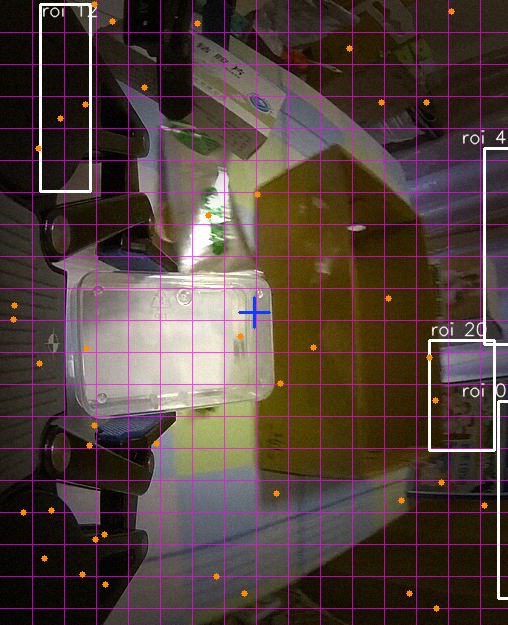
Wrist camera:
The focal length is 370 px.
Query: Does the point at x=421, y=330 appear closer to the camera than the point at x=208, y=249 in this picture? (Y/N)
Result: N
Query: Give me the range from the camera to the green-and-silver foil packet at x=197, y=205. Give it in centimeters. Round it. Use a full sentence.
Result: Seen from the camera, the green-and-silver foil packet at x=197, y=205 lies at a depth of 32cm.
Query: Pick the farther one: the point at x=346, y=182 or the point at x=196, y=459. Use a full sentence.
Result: Measured from the camera, the farther of the point at x=346, y=182 and the point at x=196, y=459 is the point at x=346, y=182.
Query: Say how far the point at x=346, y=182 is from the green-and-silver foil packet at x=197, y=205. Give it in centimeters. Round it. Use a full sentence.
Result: As the crow flies, the point at x=346, y=182 to the green-and-silver foil packet at x=197, y=205 is 20cm.
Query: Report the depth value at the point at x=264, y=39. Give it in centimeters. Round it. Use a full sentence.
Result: The distance from the camera to the point at x=264, y=39 is 96cm.
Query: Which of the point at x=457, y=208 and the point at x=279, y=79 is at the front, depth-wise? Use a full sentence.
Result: Comparing the point at x=457, y=208 with the point at x=279, y=79, the nearer to the camera is the point at x=279, y=79.
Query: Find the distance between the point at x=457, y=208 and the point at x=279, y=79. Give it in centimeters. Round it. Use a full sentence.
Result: From the point at x=457, y=208 to the point at x=279, y=79 it is 125cm.
